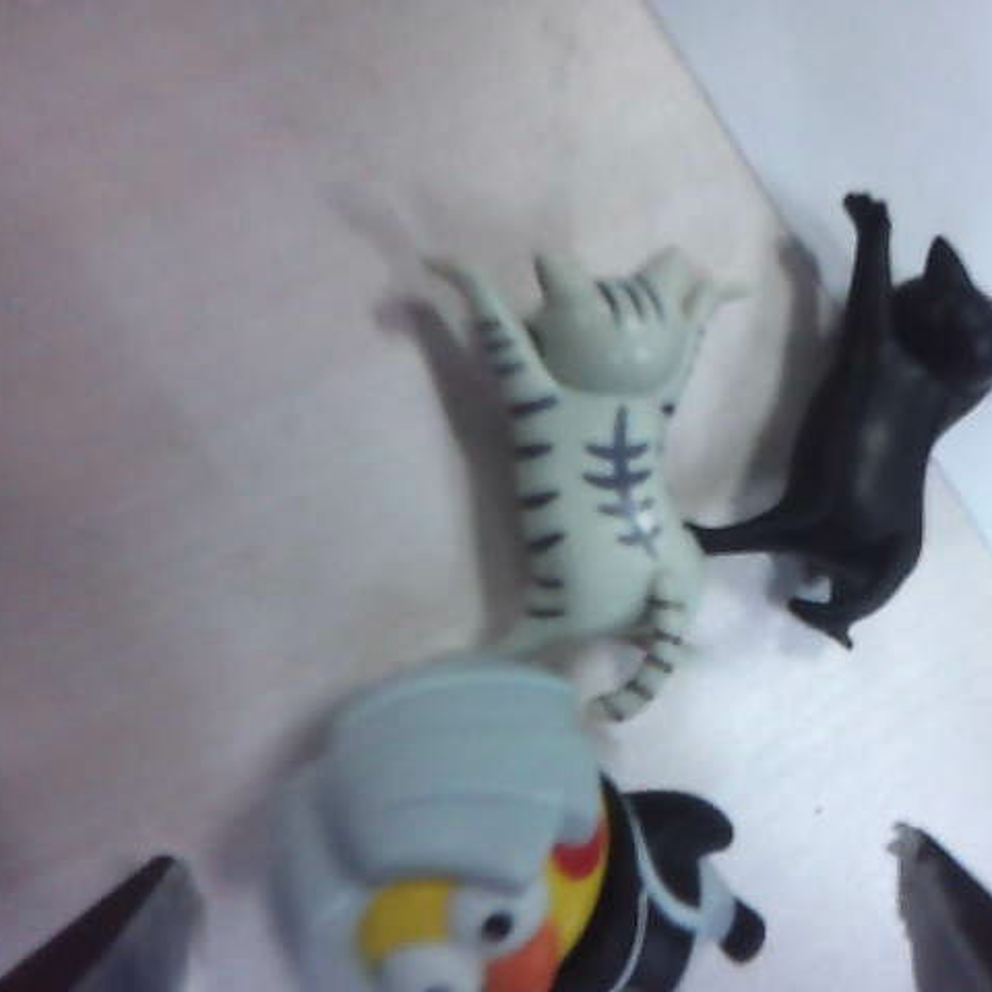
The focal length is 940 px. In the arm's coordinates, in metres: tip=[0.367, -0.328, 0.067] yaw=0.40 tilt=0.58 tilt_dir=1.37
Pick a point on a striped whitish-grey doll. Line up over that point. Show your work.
Striped whitish-grey doll: at (596, 466)
Spot straight below the gripper: (539, 874)
Gap right in the image: about 0.010 m
Gap up in the image: about 0.041 m
Image right, in the arm's axes = (cos(yaw), sin(yaw)) = (cos(0.40), sin(0.40)) = (0.921, 0.389)
Image up, in the arm's axes = (-sin(yaw), cos(yaw)) = (-0.389, 0.921)
Move = gap right * image right + gap up * image up = 0.010 * (0.921, 0.389) + 0.041 * (-0.389, 0.921) = (-0.007, 0.042) m
Target = tip + move = (0.367, -0.328) + (-0.007, 0.042) = (0.360, -0.286) m
Length of the move = sqrt((-0.007)^2 + 0.042^2) = 0.043 m
Lined up to begin with (within 0.02 m)? 0.043 >= 0.02, so no
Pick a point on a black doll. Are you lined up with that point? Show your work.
Black doll: at (893, 466)
Spot straight below the gripper: (539, 874)
Gap right in the image: about 0.052 m
Gap up in the image: about 0.042 m
Image right, in the arm's axes = (cos(yaw), sin(yaw)) = (cos(0.40), sin(0.40)) = (0.921, 0.389)
Image up, in the arm's axes = (-sin(yaw), cos(yaw)) = (-0.389, 0.921)
Move = gap right * image right + gap up * image up = 0.052 * (0.921, 0.389) + 0.042 * (-0.389, 0.921) = (0.032, 0.059) m
Target = tip + move = (0.367, -0.328) + (0.032, 0.059) = (0.399, -0.269) m
Length of the move = sqrt(0.032^2 + 0.059^2) = 0.067 m
Lined up (within 0.02 m)? 0.067 >= 0.02, so no
